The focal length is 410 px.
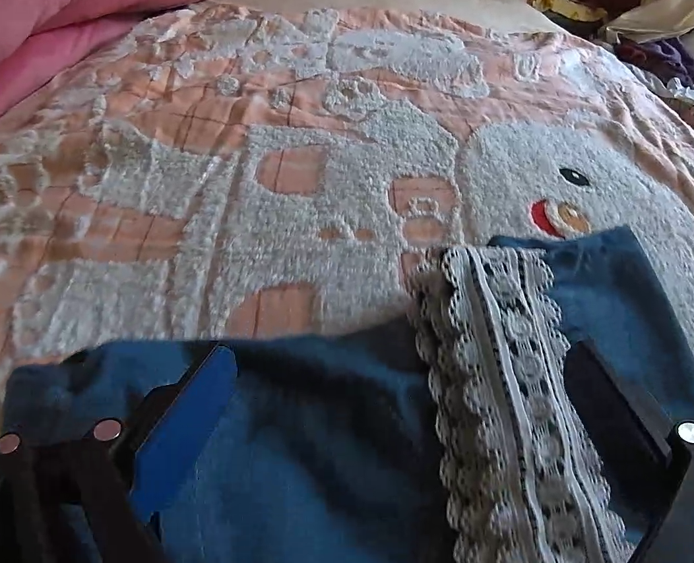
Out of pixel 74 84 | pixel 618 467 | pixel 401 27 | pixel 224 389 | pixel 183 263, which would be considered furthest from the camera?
pixel 401 27

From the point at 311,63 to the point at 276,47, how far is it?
0.174ft

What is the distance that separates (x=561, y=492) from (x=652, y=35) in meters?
1.773

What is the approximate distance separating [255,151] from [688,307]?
34.7cm

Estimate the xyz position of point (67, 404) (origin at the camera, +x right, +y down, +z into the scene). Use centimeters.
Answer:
(-9.7, 4.5, 11.2)

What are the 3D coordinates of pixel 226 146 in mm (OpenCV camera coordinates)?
(-92, -98, 283)

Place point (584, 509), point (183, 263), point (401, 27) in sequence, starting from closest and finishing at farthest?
point (584, 509) < point (183, 263) < point (401, 27)

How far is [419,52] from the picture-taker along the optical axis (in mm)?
430

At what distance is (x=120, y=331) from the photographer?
19.2cm

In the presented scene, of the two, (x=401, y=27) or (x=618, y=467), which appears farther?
(x=401, y=27)

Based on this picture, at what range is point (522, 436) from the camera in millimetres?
149

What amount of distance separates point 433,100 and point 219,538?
0.380 m

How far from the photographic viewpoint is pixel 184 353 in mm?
168

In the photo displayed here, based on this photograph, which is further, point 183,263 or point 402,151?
point 402,151

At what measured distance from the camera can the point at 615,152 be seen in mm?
355

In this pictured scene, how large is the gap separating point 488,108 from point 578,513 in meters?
0.364

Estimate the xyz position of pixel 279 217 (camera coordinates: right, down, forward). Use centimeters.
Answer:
(-4.2, -3.9, 24.8)

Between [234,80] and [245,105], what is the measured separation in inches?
2.32

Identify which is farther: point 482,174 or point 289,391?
point 482,174

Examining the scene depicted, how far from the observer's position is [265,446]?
5.84 inches

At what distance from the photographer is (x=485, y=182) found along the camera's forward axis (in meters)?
0.286

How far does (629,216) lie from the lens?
280 mm

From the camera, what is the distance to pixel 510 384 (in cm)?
15.9
